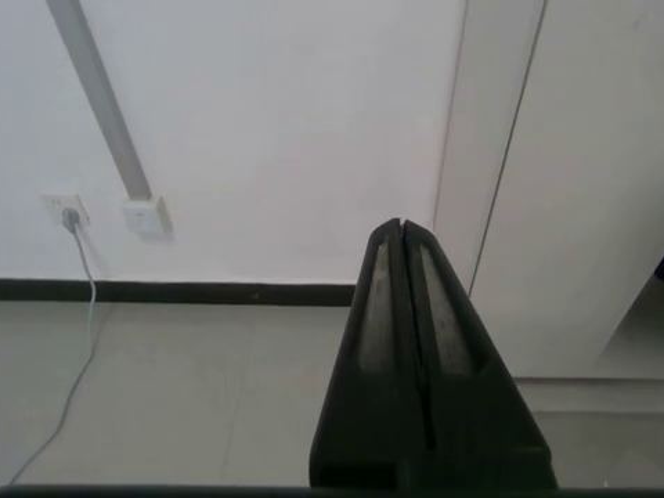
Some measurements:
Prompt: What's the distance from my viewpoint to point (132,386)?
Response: ~107.4 cm

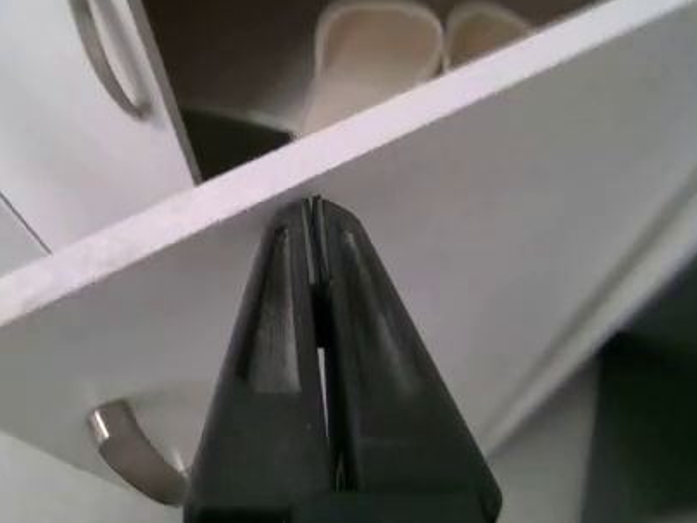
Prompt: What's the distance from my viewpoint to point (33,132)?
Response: ~42.1 cm

